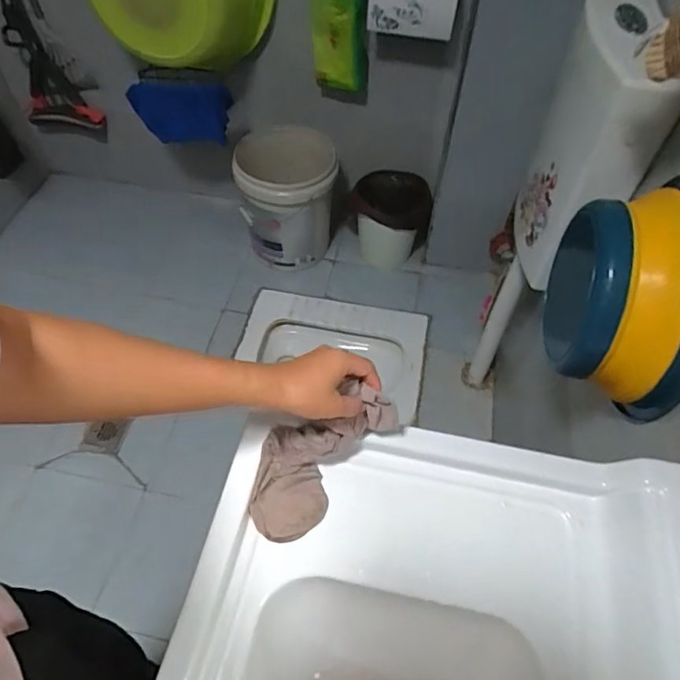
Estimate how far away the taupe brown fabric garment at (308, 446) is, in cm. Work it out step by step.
Opposite edges: (380, 391), (259, 532)
True size ~ 19.0 cm
Size in the image = sqrt((380 - 259)**2 + (532 - 391)**2) = 186 px
Focal length ~ 520 px
Distance = focal length * true size / size in the image = 520 * 19.0 / 186 = 53.1 cm
